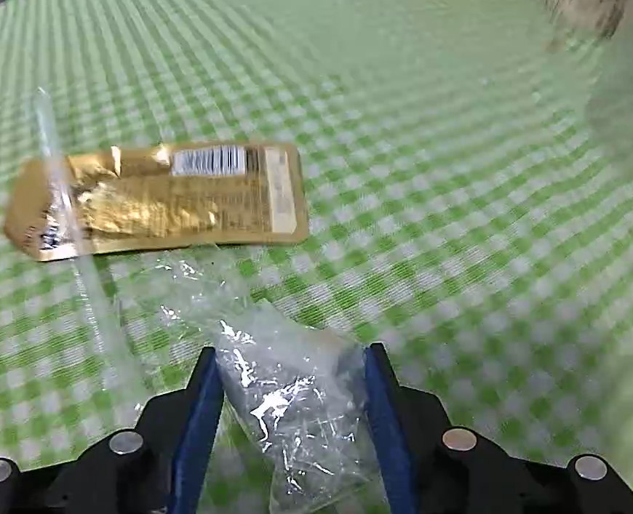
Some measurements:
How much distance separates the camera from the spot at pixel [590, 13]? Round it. ~0.31m.
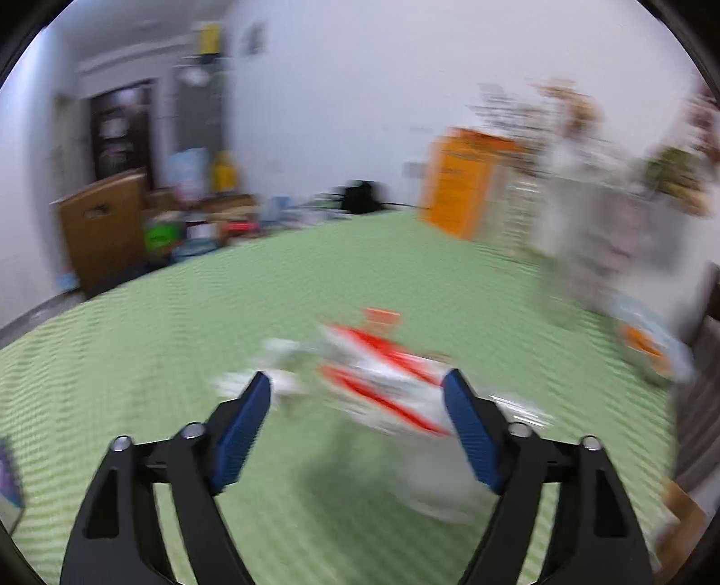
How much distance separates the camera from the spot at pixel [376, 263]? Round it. ~0.45m.
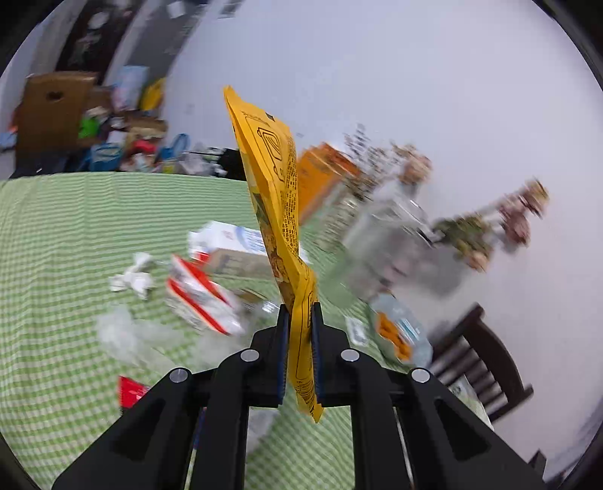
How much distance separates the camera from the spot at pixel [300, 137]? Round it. ~0.84m.
